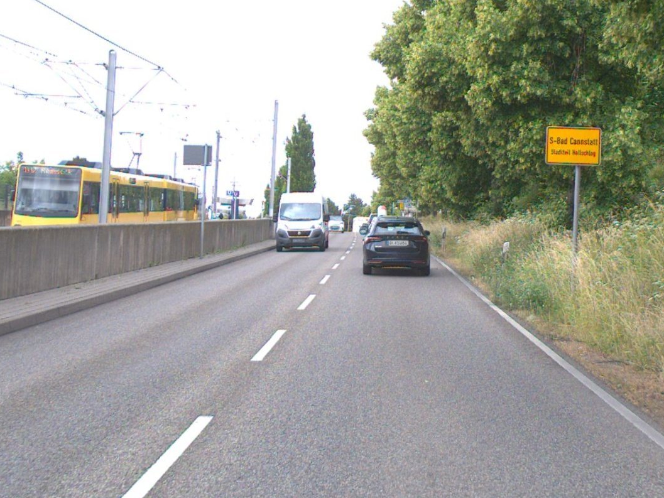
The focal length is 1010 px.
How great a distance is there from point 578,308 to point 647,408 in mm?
7608

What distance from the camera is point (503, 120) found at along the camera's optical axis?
22.4 m

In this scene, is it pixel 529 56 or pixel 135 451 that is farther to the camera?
pixel 529 56

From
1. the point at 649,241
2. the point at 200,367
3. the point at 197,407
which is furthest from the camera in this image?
the point at 649,241

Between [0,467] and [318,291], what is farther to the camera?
[318,291]

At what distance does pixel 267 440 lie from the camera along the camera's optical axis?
7.05 metres

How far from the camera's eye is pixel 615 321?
41.1 ft

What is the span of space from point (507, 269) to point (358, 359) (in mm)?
10039

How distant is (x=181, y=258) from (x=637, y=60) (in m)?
21.3

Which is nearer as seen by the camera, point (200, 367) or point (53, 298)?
point (200, 367)

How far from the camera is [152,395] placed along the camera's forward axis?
889 centimetres

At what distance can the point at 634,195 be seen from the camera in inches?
996

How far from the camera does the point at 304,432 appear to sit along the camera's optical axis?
721 centimetres

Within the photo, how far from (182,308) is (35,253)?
8.38ft

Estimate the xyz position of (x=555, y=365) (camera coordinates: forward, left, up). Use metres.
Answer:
(10.65, -2.37, -1.18)

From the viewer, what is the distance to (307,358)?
1103 centimetres

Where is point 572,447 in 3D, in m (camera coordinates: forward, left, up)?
(6.79, -1.62, -1.28)

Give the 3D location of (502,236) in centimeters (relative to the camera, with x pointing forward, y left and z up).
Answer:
(2740, -466, 32)

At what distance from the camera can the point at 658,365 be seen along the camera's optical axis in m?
10.7

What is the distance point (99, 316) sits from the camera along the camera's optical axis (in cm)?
1580

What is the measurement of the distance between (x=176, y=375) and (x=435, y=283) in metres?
14.0

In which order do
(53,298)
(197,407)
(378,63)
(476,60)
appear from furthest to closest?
1. (378,63)
2. (476,60)
3. (53,298)
4. (197,407)

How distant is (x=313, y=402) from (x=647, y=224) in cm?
1216
